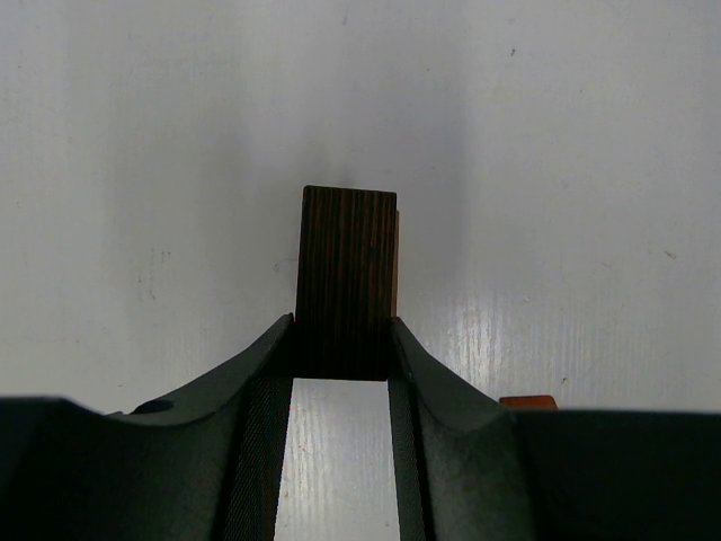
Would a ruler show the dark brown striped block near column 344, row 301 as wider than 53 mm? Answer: no
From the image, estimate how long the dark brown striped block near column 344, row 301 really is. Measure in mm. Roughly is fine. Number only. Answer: 59
